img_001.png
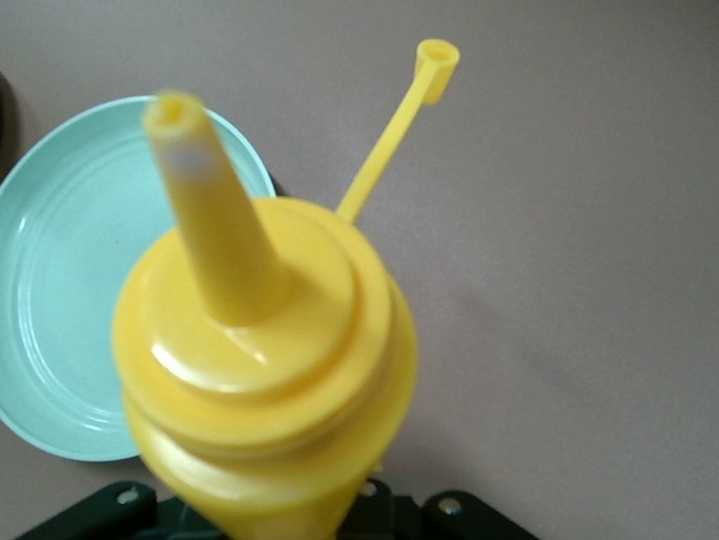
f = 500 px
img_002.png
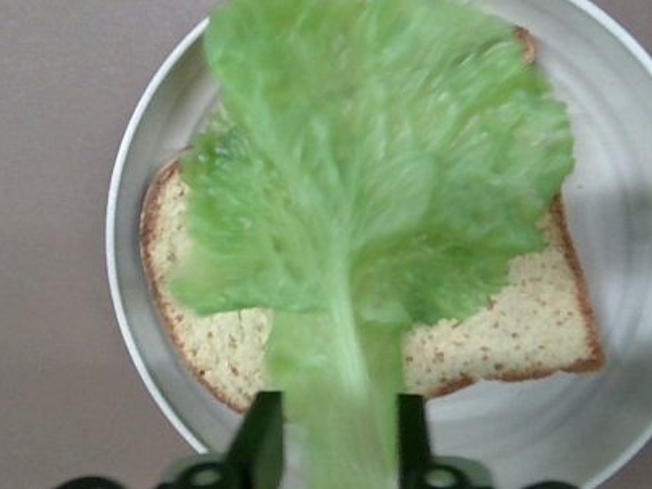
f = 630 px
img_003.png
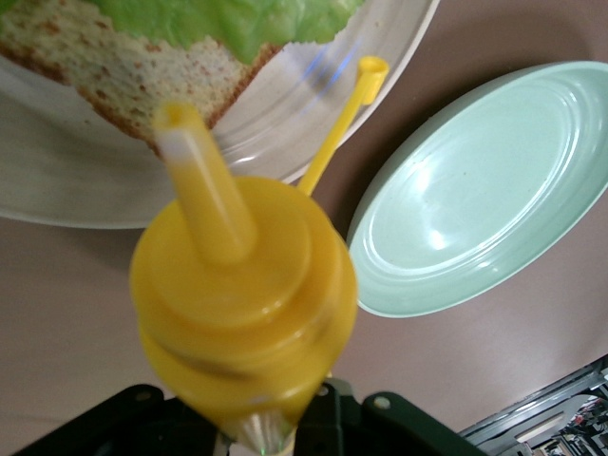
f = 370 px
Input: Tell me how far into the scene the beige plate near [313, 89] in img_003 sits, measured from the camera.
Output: Depth: 15.1 centimeters.
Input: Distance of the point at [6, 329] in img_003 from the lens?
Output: Its depth is about 19.6 centimeters.
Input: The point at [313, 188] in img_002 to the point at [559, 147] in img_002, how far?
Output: roughly 7.3 centimeters
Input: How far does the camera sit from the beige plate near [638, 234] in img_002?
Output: Approximately 20.1 centimeters.
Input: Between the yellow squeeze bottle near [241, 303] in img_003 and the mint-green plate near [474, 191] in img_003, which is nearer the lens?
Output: Should be the yellow squeeze bottle.
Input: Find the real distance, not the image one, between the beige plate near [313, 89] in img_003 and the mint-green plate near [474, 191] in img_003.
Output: Just about 14.9 centimeters.
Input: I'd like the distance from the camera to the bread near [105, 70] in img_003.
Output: 11.1 centimeters, roughly.
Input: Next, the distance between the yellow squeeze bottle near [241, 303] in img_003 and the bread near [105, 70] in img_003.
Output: I get 8.3 centimeters.
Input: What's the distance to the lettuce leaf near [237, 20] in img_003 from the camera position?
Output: I'd say 9.7 centimeters.
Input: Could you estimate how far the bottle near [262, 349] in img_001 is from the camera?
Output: 6.5 centimeters, roughly.
